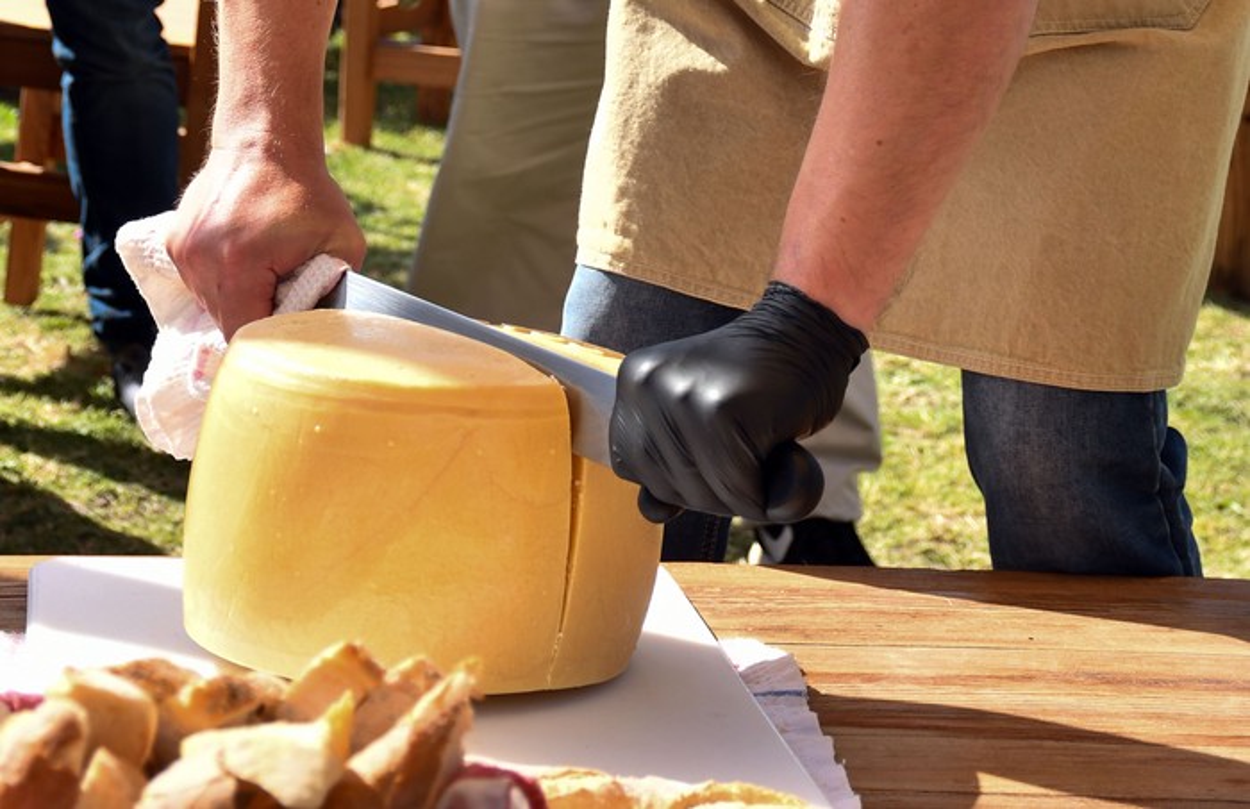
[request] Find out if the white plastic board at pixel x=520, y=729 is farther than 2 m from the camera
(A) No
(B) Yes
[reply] (A)
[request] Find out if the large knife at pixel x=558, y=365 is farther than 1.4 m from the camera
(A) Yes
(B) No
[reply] (B)
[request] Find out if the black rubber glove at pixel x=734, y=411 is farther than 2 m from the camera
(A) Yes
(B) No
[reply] (B)
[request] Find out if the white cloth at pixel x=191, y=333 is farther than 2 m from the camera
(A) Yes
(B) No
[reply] (B)
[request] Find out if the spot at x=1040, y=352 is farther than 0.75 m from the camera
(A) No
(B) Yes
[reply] (B)
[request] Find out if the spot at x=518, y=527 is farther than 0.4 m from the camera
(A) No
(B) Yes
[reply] (B)
